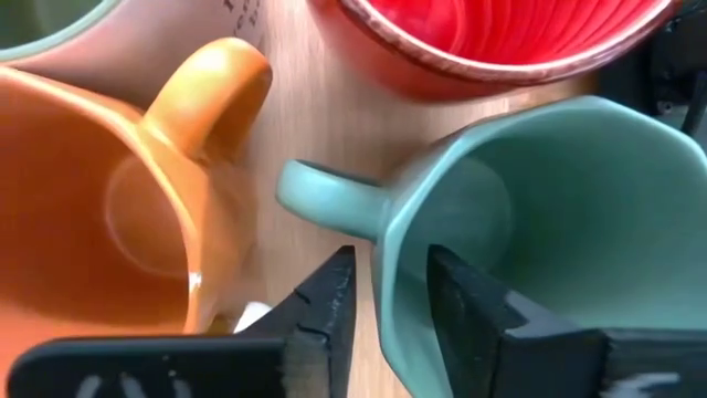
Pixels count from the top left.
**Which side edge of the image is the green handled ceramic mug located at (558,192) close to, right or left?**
right

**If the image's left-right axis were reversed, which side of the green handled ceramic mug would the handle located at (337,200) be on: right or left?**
right

